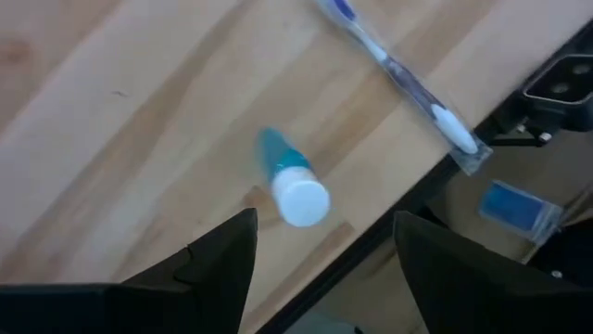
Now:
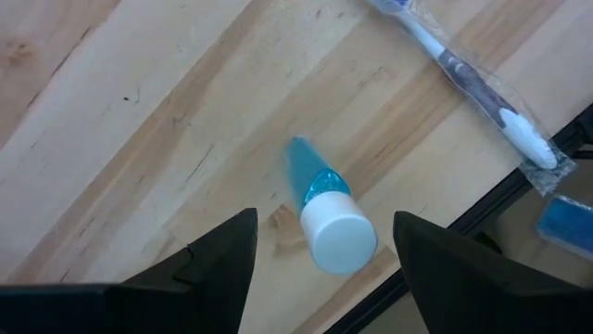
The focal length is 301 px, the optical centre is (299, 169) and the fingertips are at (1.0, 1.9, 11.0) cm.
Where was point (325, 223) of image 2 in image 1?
[287, 187]
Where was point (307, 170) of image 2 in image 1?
[277, 153]
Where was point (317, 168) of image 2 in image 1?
[286, 150]
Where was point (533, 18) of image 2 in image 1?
[455, 33]
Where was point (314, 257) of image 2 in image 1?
[283, 217]
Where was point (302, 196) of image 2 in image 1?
[272, 172]
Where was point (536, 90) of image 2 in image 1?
[460, 90]
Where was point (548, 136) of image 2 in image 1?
[470, 128]
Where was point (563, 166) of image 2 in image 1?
[483, 151]
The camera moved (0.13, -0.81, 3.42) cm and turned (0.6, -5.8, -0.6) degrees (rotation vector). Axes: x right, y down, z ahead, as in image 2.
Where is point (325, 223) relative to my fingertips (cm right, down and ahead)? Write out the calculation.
Match in image 1: (287, 187)
Lens distortion: small
Without the rotation = (287, 187) rotated by (-0.6, 5.8, 0.6) degrees = (317, 190)
Parallax in y = 190 - 223 = -33 px
Pixels from centre = 190 - 169 = 21 px
Depth = (focal length * move down - pixels from centre * move ahead) / parallax = (301 * (-0.81) - 21 * 3.42) / (-33) = (-243.81 - 71.82) / (-33) = -315.63 / (-33) = 9.6 cm
Right of the camera = (x - centre x) * depth / focal length = (325 - 299) * 9.6 / 301 = 0.8 cm
Down from the camera = (y - centre y) * depth / focal length = (223 - 169) * 9.6 / 301 = 1.7 cm
Offset = (right, down, depth) - fingertips = (0.8, 1.7, 9.6) - (1.0, 1.9, 11.0) = (-0.2, -0.2, -1.4) cm
Would the fingertips close on that exact spot? yes
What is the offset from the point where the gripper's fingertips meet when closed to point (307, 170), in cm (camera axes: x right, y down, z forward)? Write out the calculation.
Match in image 1: (277, 153)
Lens distortion: small
Without the rotation = (277, 153) rotated by (-0.6, 5.8, 0.6) degrees = (308, 156)
Parallax in y = 156 - 170 = -14 px
Pixels from centre = 156 - 169 = -13 px
Depth = (focal length * move down - pixels from centre * move ahead) / parallax = (301 * (-0.81) - (-13) * 3.42) / (-14) = (-243.81 - (-44.46)) / (-14) = -199.35 / (-14) = 14.2 cm
Right of the camera = (x - centre x) * depth / focal length = (307 - 299) * 14.2 / 301 = 0.4 cm
Down from the camera = (y - centre y) * depth / focal length = (170 - 169) * 14.2 / 301 = 0.0 cm
Offset = (right, down, depth) - fingertips = (0.4, 0.0, 14.2) - (1.0, 1.9, 11.0) = (-0.6, -1.9, 3.2) cm
Would the fingertips close on that exact spot? no
